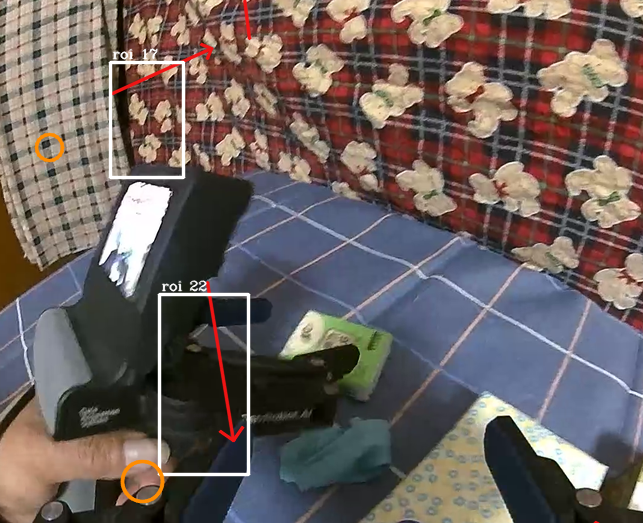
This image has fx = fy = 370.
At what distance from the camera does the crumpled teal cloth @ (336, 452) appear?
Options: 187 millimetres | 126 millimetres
187 millimetres

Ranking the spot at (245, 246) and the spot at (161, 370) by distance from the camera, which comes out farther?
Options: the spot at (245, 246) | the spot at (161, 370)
the spot at (245, 246)

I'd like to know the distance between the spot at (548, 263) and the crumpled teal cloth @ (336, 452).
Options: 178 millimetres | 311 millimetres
311 millimetres

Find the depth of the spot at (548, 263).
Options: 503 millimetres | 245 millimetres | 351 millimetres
351 millimetres

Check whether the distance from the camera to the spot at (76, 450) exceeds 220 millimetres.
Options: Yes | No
No

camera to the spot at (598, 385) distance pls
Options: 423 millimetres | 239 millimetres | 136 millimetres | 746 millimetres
239 millimetres

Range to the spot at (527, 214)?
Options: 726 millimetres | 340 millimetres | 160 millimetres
340 millimetres

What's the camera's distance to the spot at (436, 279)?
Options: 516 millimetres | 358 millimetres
358 millimetres

